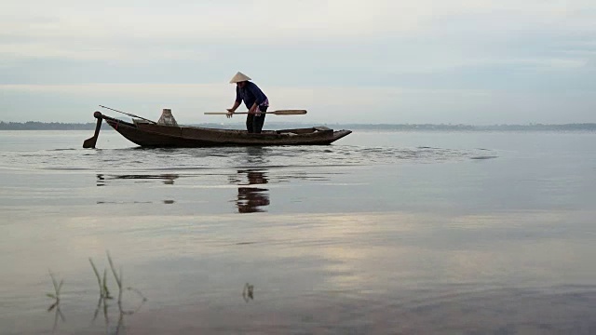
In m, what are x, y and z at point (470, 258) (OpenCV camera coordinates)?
(1.16, 0.61, 4.88)

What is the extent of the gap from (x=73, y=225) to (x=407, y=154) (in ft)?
55.3

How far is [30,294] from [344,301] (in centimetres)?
166

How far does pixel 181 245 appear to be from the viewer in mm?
5438

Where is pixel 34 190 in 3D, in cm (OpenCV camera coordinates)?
(-371, 32, 1026)

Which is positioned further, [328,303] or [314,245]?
[314,245]

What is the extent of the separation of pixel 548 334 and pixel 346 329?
870 millimetres

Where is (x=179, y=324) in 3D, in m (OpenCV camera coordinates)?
(-0.54, 0.72, 3.33)

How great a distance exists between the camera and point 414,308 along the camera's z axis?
357 centimetres

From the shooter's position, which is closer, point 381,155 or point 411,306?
point 411,306

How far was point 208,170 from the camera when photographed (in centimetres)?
1439

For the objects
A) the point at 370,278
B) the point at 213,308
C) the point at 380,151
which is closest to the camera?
the point at 213,308

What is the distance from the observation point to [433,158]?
19.9 metres

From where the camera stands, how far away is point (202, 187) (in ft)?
34.5

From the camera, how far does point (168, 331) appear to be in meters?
3.22

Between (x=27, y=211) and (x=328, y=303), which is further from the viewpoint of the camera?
(x=27, y=211)

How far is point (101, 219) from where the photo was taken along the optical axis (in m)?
7.00

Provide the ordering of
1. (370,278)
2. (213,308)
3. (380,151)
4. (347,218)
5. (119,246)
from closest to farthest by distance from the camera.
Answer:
(213,308)
(370,278)
(119,246)
(347,218)
(380,151)

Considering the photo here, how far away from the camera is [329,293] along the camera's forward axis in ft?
12.6

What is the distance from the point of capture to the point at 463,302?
3.66 meters

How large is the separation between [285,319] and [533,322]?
1.13 metres

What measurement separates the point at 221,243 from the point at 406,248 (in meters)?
1.38

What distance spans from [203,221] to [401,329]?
12.5 ft
